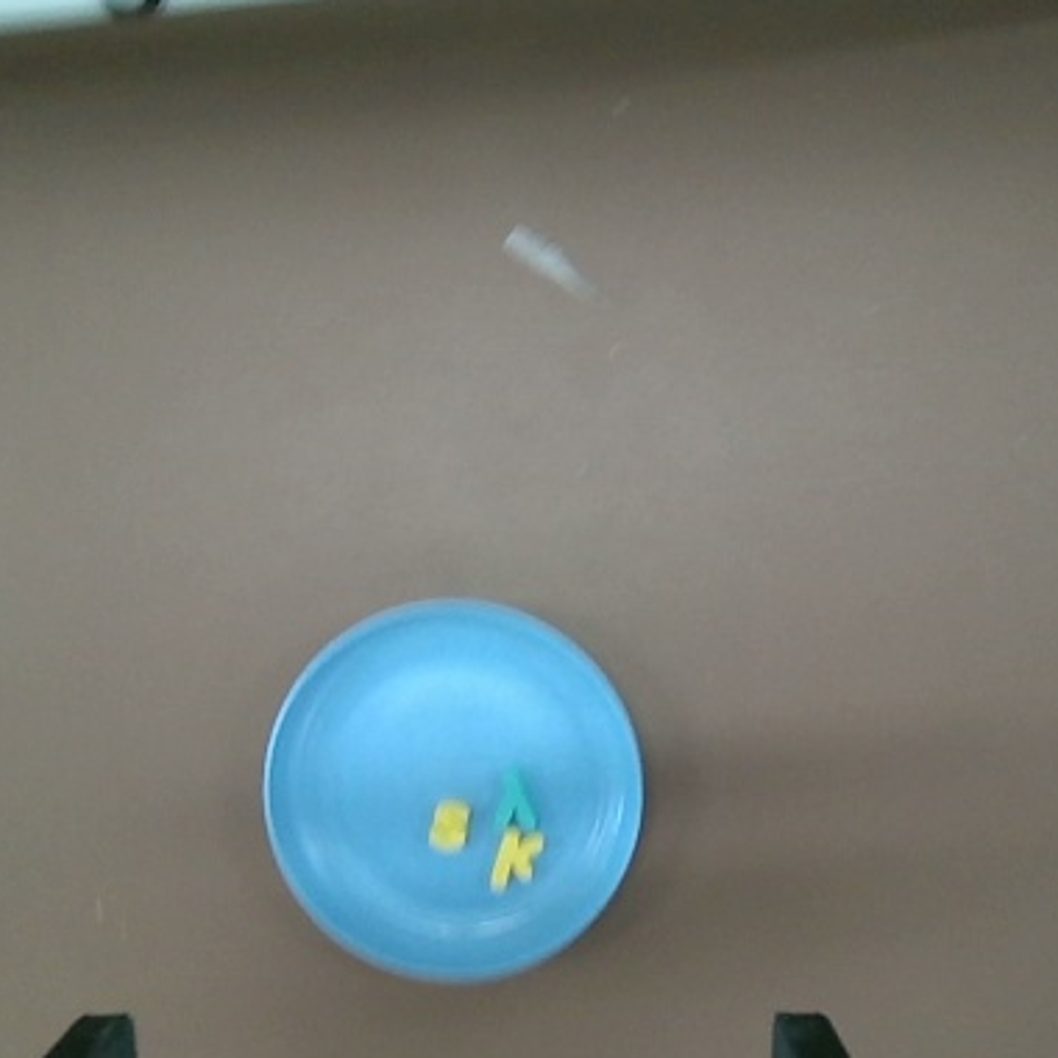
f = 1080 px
### Set the gripper width for the blue plate seen at (x=446, y=700): how wide is it? Reply in plain English.
Something like 19.6 centimetres.

### what is distance of the blue plate seen at (x=446, y=700) to the camera
Reply in plain English.
The camera is 57.7 centimetres from the blue plate seen at (x=446, y=700).

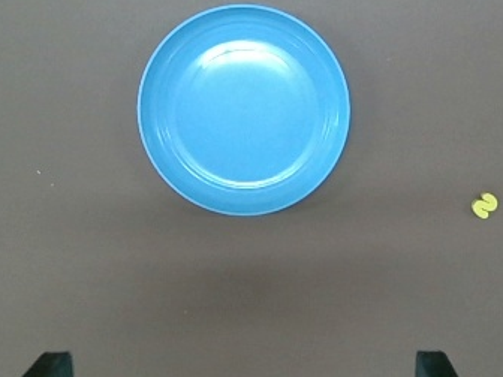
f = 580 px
### what is distance of the blue plate seen at (x=243, y=90) to the camera
Reply in plain English.
The camera is 55.5 centimetres from the blue plate seen at (x=243, y=90).

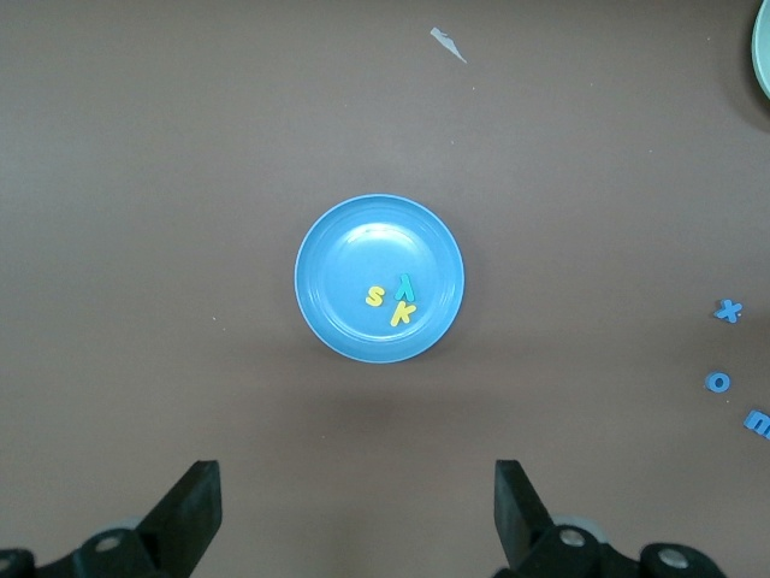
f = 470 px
### what is distance of the blue plate seen at (x=378, y=271) to the camera
Reply in plain English.
The camera is 55.9 centimetres from the blue plate seen at (x=378, y=271).

